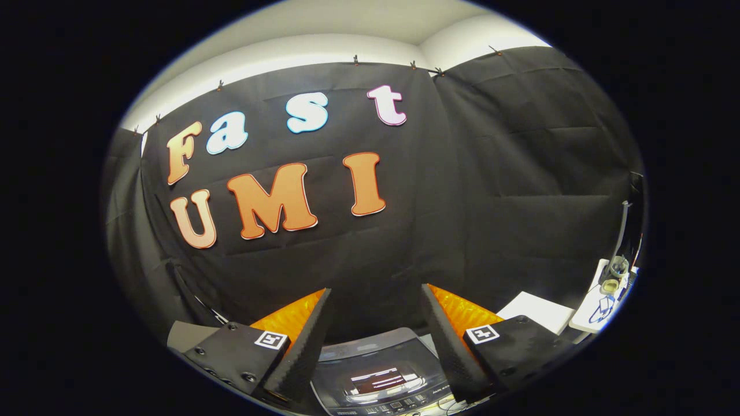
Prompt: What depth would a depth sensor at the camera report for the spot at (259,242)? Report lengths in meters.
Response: Approx. 0.771 m

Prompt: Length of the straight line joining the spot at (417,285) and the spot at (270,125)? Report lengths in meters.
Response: Approx. 1.284 m

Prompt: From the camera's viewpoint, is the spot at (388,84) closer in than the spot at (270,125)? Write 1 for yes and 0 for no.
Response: 0

